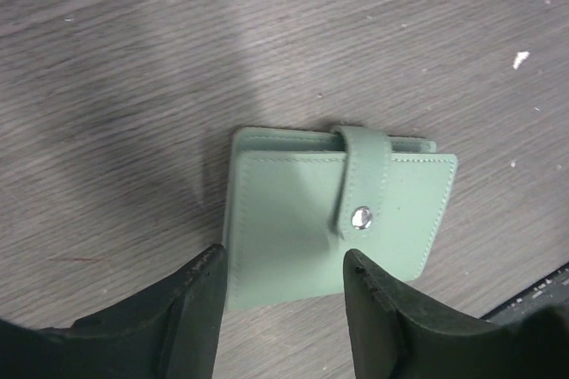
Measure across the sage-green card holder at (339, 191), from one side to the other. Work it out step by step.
Real size ≈ 7.7 cm
Edges: (339, 126), (340, 292)
Size in the image = √((340 - 339)² + (292 - 126)²) = 166 px
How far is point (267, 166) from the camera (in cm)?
13.1
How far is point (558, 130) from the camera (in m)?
0.227
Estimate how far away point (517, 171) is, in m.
0.228
